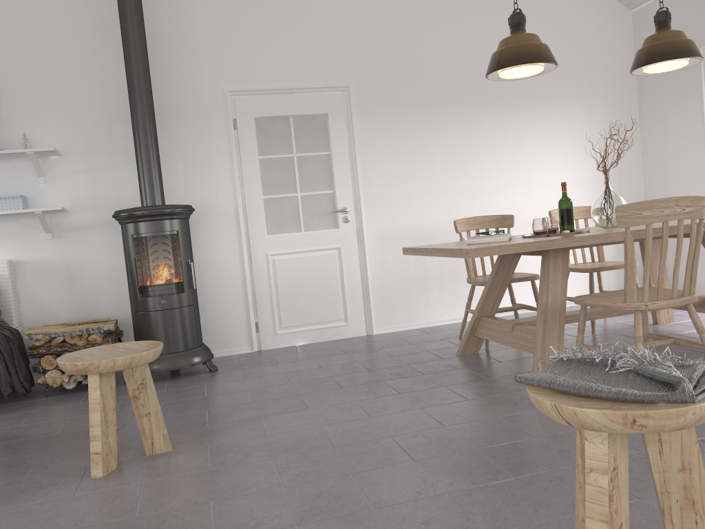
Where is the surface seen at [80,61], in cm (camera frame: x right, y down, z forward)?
(-200, -149, 450)

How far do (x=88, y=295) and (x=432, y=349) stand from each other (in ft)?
8.47

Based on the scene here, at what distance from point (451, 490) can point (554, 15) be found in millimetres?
4744

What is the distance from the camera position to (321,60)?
16.2 feet

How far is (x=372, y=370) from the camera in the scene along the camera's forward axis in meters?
3.86

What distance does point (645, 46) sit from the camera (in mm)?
3741

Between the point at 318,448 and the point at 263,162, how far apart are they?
2861mm

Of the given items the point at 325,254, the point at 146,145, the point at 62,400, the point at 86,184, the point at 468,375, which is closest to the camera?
the point at 468,375

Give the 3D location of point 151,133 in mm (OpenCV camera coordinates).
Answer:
(-1390, -904, 4230)

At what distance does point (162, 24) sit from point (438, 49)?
88.2 inches

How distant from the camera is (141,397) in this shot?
2.66 meters

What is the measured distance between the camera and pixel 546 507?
1.86 metres

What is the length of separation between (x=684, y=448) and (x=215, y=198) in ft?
13.0

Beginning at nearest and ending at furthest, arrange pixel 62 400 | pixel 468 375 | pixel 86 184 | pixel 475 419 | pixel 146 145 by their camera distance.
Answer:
1. pixel 475 419
2. pixel 468 375
3. pixel 62 400
4. pixel 146 145
5. pixel 86 184

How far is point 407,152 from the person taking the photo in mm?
5140

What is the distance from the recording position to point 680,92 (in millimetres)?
5181

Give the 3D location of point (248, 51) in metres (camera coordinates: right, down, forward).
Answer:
(-0.81, -1.67, 4.80)

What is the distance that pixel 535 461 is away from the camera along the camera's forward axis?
2.20 meters

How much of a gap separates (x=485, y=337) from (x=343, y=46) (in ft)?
8.77

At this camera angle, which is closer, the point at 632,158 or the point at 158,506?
the point at 158,506

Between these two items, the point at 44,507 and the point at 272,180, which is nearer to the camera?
the point at 44,507

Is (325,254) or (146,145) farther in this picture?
(325,254)

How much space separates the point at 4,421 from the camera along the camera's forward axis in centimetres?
348
